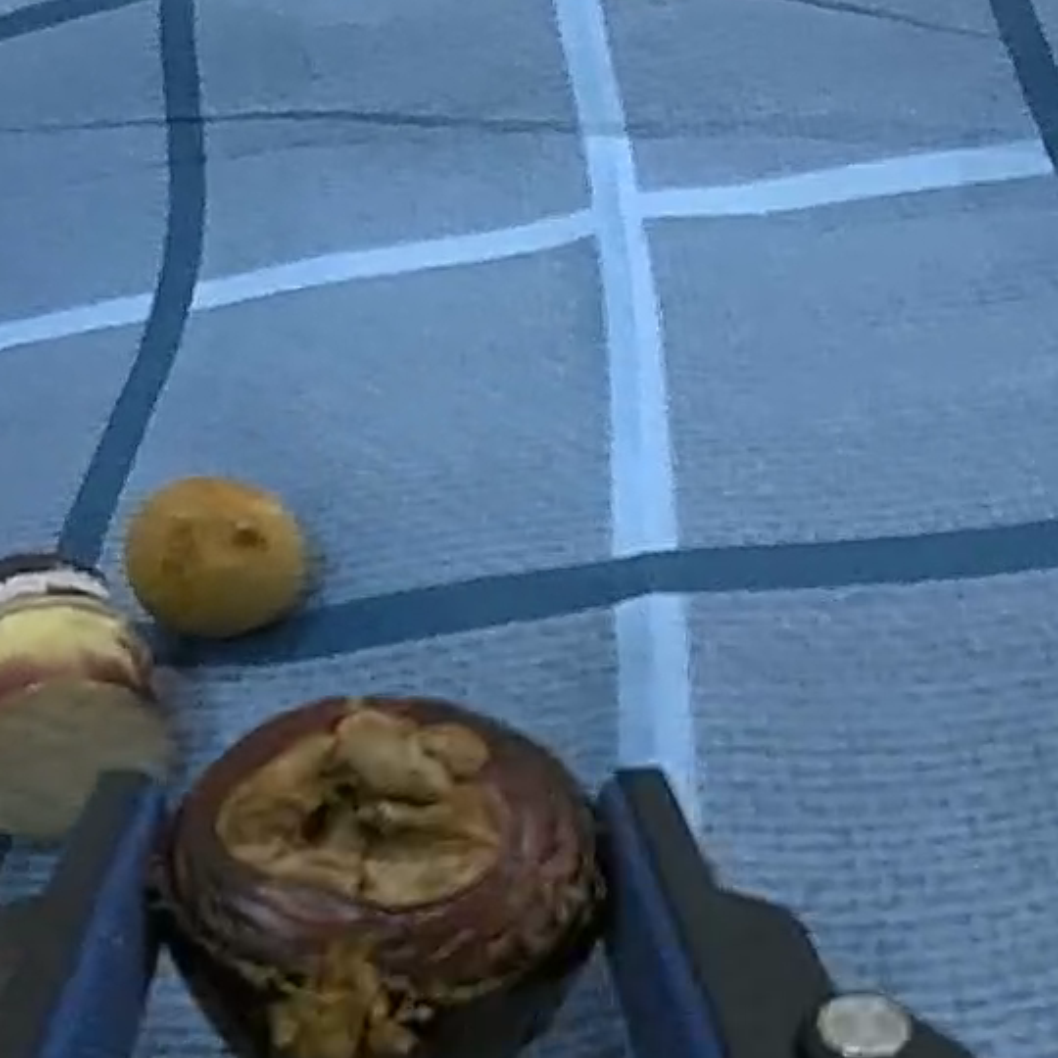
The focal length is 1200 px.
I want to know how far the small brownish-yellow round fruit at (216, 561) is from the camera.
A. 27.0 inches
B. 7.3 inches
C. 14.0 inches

B.

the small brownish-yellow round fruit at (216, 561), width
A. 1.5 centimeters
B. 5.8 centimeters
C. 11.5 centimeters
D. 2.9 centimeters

D.

